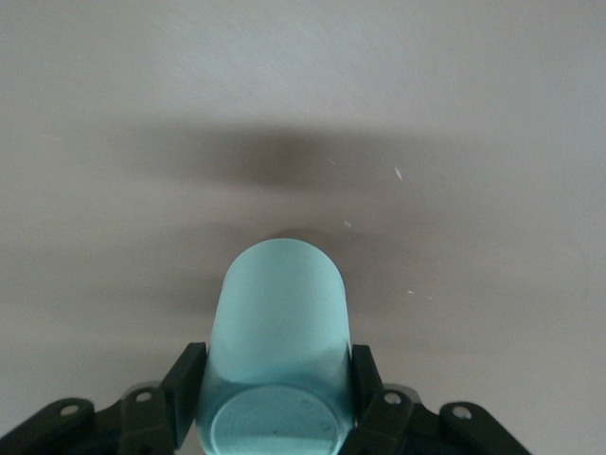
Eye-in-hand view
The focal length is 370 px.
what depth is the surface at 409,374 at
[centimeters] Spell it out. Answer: Twenty-six centimetres.
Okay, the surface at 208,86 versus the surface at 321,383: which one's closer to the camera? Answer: The surface at 321,383.
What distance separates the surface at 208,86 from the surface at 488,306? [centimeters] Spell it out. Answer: Twenty-two centimetres.
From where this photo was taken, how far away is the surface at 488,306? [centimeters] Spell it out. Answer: Twenty-four centimetres.
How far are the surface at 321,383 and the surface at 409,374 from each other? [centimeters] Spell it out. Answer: Sixteen centimetres.
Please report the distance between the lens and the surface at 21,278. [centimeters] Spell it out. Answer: Twenty-two centimetres.
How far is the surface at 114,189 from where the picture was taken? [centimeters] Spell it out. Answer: Twenty-one centimetres.
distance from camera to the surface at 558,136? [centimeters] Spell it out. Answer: Twenty centimetres.
